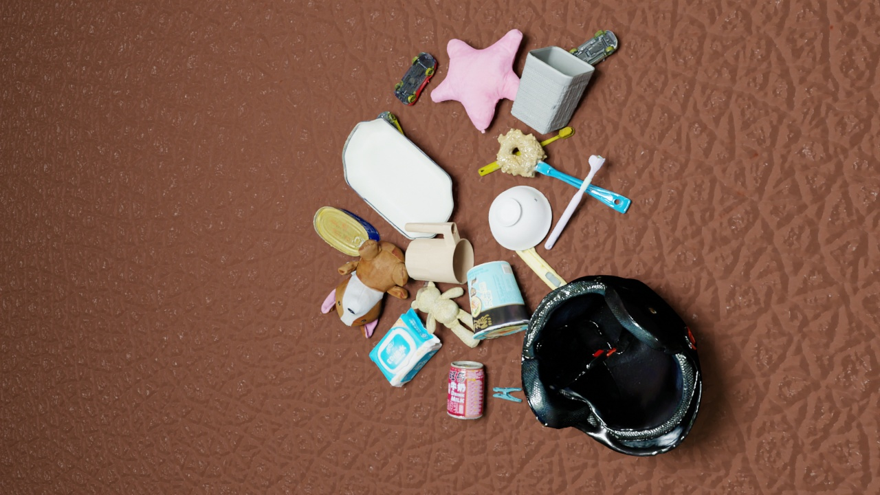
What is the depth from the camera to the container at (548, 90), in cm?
106.0
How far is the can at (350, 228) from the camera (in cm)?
130.0
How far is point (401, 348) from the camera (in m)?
1.19
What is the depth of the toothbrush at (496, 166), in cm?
113.2
